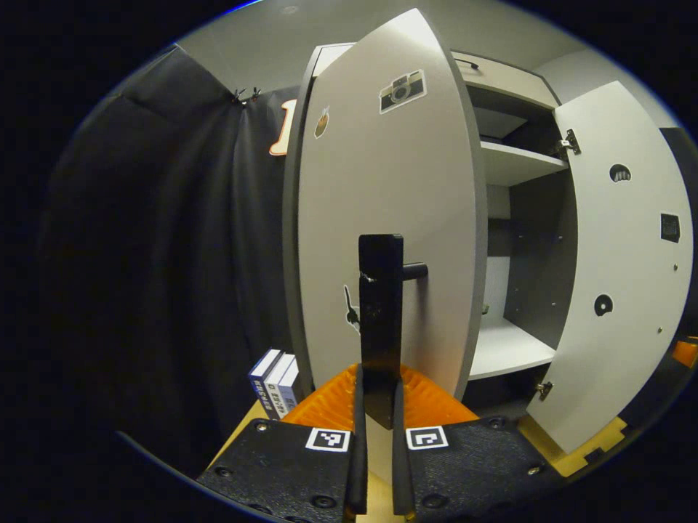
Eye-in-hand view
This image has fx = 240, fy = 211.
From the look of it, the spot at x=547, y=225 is 13.7 inches from the camera.
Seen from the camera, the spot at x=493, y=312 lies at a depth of 20.8 inches.
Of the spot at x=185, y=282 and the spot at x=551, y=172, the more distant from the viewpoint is the spot at x=185, y=282.
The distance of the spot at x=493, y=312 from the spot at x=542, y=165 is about 17.5 inches.
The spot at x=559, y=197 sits 11.6 inches from the camera.
